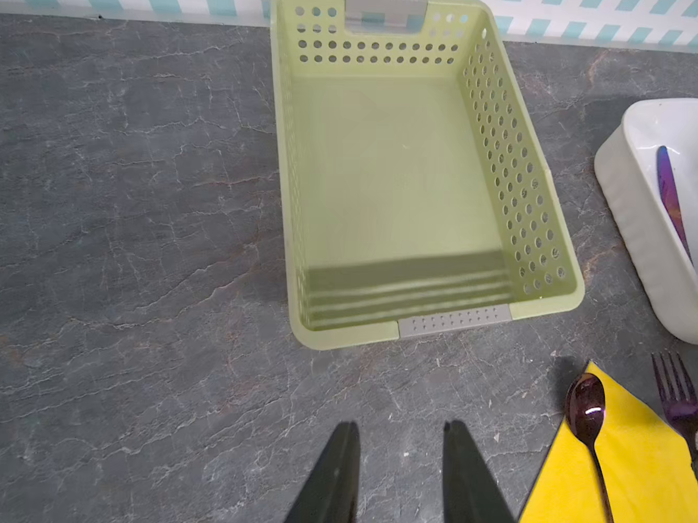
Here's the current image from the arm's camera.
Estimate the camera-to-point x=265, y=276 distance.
31.6 cm
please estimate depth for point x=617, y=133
32.4 cm
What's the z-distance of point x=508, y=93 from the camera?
29.9 cm
